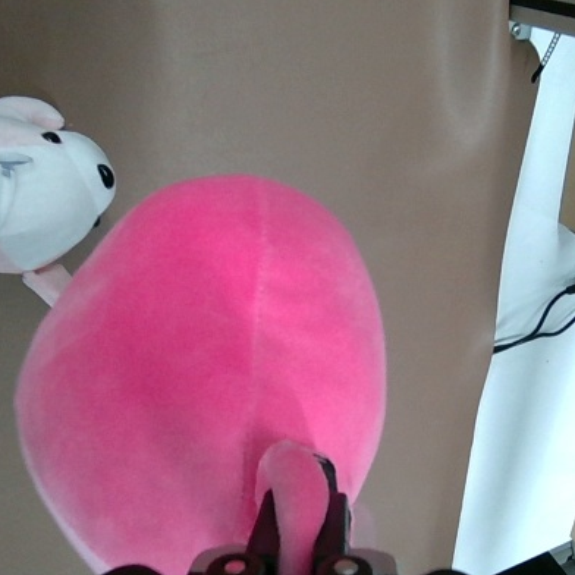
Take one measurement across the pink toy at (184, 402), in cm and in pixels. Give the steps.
Physical size: about 12.7 cm
Edge pixels: (28, 356), (372, 459)
Size in pixels = sqrt((372 - 28)^2 + (459 - 356)^2) = 359 px
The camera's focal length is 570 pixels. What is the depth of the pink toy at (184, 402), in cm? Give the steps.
Distance = focal length * physical size / size in pixels = 570 * 12.7 / 359 = 20.2 cm
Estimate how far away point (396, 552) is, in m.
1.119
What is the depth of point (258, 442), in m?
0.172
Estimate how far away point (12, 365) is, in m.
0.560
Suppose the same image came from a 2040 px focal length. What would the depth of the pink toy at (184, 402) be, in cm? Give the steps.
Distance = focal length * physical size / size in pixels = 2040 * 12.7 / 359 = 72.2 cm
